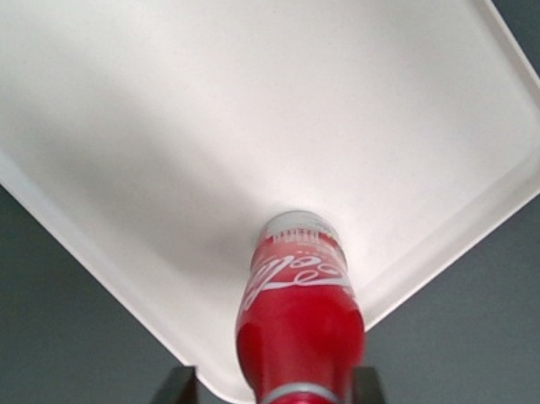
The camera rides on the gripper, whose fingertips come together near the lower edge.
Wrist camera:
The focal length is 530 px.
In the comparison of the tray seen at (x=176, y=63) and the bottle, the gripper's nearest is the bottle.
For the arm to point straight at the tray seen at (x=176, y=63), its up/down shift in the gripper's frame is 113 mm up.
